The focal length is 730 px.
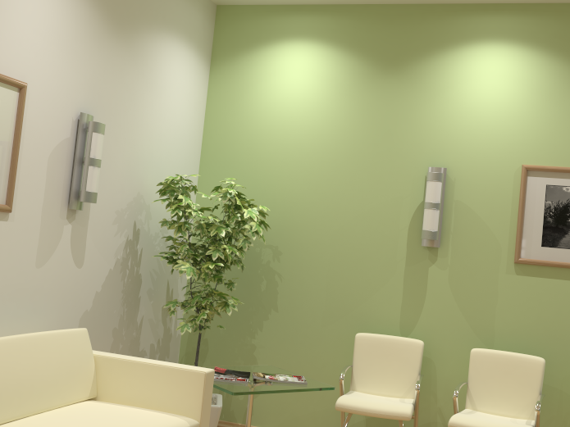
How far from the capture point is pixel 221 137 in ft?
19.3

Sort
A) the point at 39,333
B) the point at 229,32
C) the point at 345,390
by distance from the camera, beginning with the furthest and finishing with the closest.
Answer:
the point at 229,32, the point at 345,390, the point at 39,333

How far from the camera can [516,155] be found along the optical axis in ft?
16.7

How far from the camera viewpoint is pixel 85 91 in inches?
176

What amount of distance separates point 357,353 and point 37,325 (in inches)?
84.8

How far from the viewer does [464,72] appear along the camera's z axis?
5.25 m

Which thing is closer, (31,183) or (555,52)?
(31,183)

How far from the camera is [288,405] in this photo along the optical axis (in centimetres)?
552

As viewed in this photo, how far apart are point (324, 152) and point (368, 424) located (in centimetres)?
205

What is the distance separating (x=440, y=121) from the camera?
17.3 ft

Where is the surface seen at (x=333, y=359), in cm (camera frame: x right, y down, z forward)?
(36, 109, 543)

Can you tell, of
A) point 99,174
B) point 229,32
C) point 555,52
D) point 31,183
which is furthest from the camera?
point 229,32

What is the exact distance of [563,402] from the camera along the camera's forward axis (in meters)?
4.85

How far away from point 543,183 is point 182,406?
2.87 metres

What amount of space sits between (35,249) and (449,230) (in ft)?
9.13

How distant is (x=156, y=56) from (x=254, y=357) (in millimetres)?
2369

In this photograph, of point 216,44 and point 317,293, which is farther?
point 216,44

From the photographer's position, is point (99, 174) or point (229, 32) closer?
point (99, 174)

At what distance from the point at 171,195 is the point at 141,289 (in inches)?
30.2

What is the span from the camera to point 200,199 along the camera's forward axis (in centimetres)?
590

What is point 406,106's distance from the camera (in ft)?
17.6

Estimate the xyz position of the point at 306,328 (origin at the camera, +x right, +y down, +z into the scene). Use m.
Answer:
(0.16, 0.87, 5.52)

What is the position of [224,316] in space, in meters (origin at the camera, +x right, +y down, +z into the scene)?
(-0.47, 0.81, 5.75)
